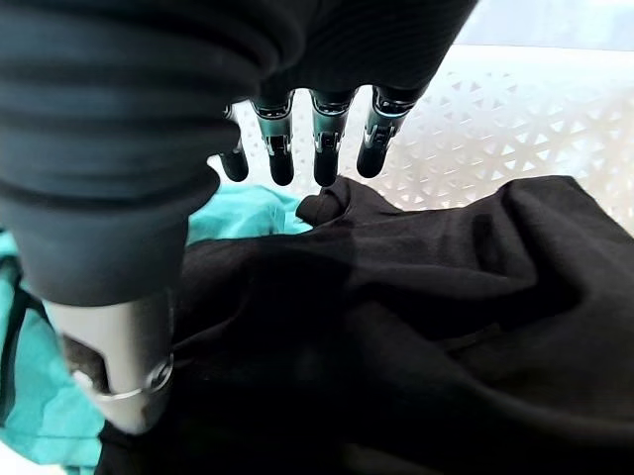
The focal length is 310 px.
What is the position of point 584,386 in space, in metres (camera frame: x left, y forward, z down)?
(-0.101, 0.110, 0.048)

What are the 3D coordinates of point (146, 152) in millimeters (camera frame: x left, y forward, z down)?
(24, 49, -15)

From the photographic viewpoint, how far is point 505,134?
20.3 centimetres

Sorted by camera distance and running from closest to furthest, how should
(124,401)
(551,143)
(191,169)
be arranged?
(191,169) → (124,401) → (551,143)

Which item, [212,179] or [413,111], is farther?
[413,111]

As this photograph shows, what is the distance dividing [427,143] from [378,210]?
80 mm

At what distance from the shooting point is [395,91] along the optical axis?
0.091 metres

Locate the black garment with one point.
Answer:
(416, 327)

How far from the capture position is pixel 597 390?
0.109m

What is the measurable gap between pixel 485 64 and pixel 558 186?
82mm

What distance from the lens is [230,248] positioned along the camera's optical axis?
0.133 m

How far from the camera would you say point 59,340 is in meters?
0.068

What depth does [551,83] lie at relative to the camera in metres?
0.175

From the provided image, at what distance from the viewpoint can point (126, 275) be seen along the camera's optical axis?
6.0 centimetres

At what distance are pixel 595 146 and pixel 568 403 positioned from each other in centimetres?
16.1

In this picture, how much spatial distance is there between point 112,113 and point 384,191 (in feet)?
0.800

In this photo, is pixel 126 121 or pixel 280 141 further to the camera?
pixel 280 141

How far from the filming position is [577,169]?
195mm
